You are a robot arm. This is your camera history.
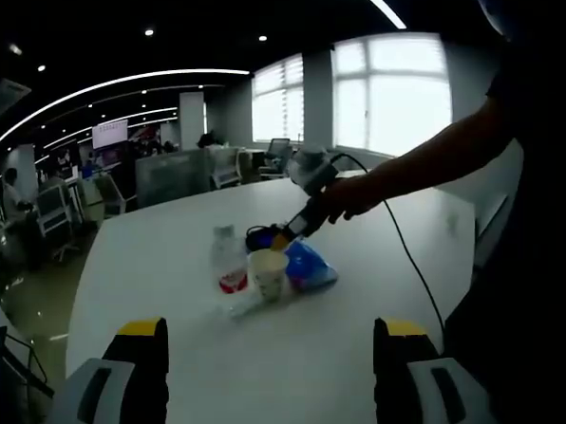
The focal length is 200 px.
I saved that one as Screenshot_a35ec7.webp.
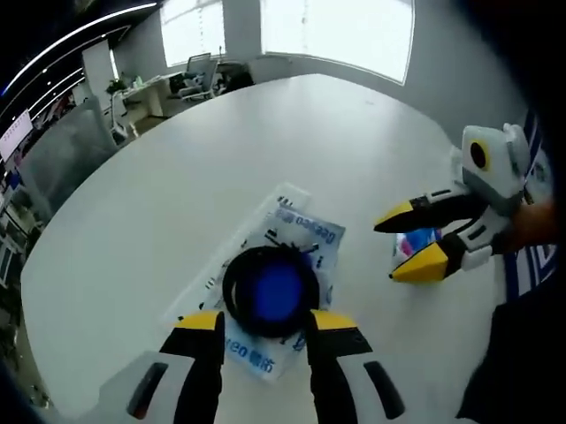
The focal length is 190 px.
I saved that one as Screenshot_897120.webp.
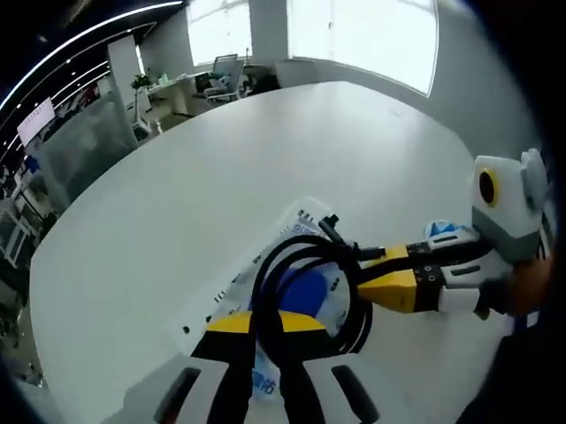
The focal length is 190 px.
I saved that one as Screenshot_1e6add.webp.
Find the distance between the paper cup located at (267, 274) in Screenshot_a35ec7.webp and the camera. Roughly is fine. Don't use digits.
Three hundred forty millimetres
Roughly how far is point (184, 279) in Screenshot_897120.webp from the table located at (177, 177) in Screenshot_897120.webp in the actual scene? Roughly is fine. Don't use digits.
Two hundred twenty-eight millimetres
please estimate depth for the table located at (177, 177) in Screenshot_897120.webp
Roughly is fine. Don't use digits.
Three hundred forty-nine millimetres
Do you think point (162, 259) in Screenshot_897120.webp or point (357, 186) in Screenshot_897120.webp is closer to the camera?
Point (162, 259) in Screenshot_897120.webp
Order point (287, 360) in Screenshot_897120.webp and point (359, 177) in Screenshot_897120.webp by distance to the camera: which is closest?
Point (287, 360) in Screenshot_897120.webp
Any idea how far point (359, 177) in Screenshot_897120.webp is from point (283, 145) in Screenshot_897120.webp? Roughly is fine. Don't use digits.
One hundred seventy-six millimetres
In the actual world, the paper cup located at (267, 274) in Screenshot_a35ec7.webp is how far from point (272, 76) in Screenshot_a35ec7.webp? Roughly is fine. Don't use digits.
Four thousand two hundred thirty-four millimetres
